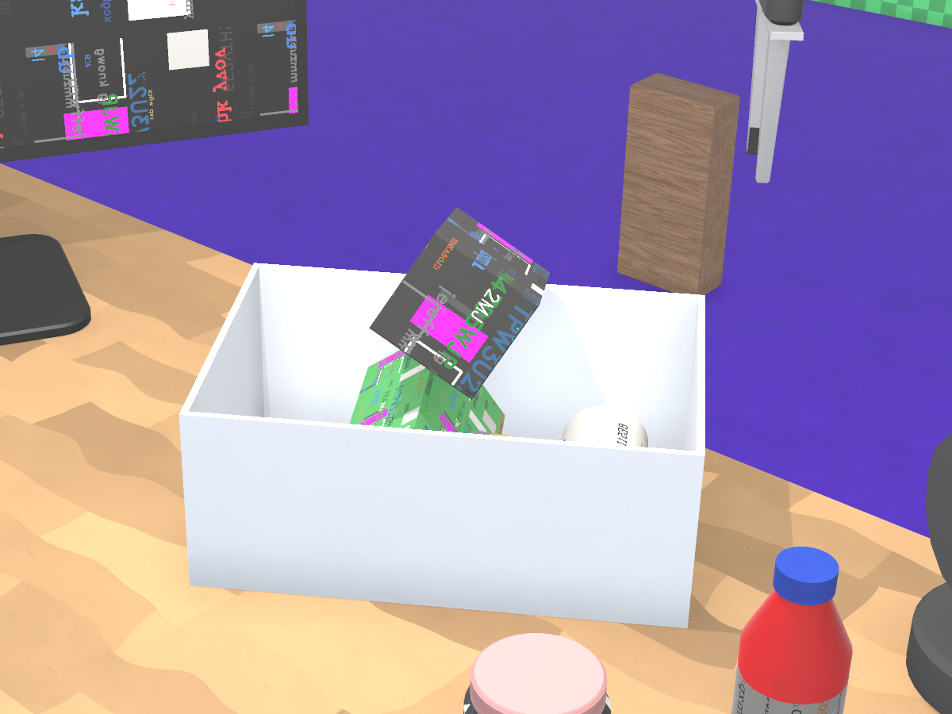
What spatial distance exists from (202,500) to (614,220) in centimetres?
240.3

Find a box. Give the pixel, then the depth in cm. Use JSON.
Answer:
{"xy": [462, 303], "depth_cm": 106.8}

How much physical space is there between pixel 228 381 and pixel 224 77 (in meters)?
0.354

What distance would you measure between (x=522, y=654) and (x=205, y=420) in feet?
0.841

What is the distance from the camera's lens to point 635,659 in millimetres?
1056

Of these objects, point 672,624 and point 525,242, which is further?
point 525,242

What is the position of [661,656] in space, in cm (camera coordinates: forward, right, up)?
(105.9, 10.7, -17.3)

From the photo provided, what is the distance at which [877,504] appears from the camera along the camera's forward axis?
2.600 metres

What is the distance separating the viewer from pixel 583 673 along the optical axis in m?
0.890

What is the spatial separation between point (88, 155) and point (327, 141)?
0.476 meters

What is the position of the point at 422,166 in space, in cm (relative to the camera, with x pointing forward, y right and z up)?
(361.9, -10.6, 37.5)

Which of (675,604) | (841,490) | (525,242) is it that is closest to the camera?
(675,604)

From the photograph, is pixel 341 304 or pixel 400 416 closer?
pixel 400 416

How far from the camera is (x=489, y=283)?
1.064 meters

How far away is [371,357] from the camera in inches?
48.99

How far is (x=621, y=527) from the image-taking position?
105.4cm

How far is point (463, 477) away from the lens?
105.0 centimetres

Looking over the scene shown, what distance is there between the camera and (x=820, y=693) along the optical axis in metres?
0.880
